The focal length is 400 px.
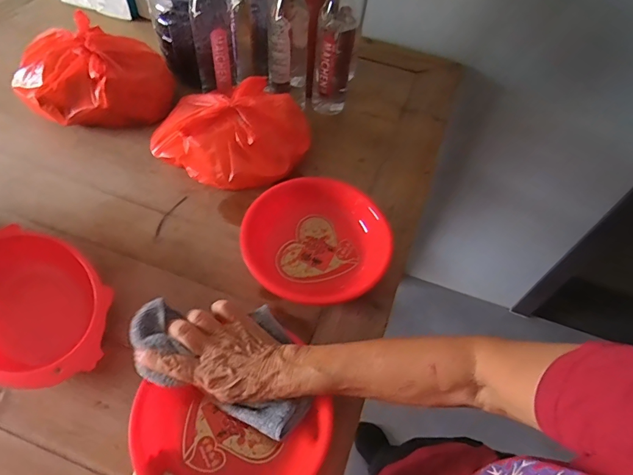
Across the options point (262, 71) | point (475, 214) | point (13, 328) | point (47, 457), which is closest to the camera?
point (47, 457)

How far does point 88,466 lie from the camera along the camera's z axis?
392mm

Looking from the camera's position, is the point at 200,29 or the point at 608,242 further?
the point at 608,242

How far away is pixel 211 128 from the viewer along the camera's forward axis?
1.820 feet

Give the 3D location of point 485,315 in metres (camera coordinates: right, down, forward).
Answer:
(0.606, 0.282, 1.451)

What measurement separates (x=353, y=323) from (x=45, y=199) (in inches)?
18.00

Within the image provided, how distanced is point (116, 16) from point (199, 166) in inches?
19.77

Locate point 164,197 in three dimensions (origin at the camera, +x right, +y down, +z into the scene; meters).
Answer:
(-0.220, -0.058, 0.583)

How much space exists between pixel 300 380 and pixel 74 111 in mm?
526

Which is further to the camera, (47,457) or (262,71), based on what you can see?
(262,71)

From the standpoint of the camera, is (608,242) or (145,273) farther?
(608,242)

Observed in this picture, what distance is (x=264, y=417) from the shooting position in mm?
401

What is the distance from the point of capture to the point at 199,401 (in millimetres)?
438

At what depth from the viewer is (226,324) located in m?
0.429

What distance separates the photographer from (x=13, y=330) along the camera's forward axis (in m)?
0.439

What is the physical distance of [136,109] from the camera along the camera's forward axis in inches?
24.66

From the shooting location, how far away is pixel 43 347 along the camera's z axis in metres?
0.440

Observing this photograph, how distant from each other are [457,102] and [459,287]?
83.4 cm

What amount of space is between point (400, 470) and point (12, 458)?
40.2 centimetres

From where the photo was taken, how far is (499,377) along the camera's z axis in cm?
32.0

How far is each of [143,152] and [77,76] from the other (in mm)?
137

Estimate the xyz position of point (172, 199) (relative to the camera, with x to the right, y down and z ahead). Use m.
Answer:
(-0.207, -0.054, 0.581)

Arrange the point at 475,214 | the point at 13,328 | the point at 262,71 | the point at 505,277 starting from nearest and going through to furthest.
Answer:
the point at 13,328 → the point at 262,71 → the point at 475,214 → the point at 505,277
